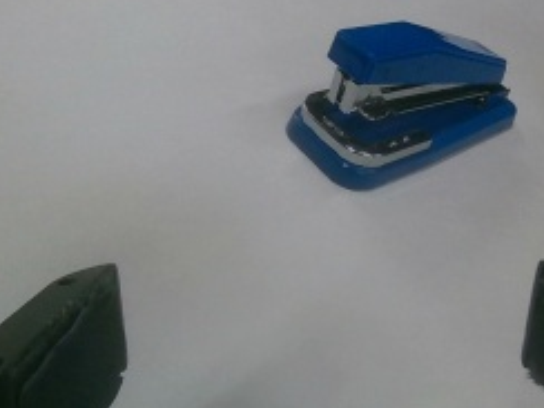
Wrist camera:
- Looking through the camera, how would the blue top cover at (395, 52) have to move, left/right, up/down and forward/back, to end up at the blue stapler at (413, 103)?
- Right 1.7 centimetres, then down 1.0 centimetres, then forward 3.5 centimetres
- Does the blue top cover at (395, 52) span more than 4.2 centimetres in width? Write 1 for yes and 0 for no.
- 0
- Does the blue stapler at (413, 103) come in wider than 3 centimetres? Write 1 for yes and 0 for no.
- 1
